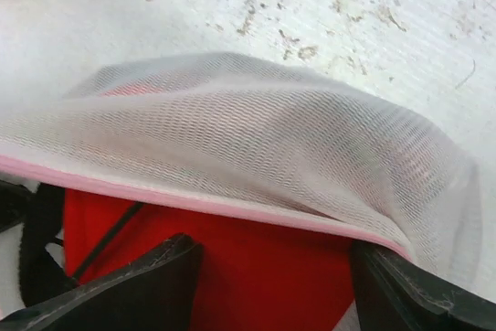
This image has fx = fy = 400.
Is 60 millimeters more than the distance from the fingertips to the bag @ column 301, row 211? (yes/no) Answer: Yes
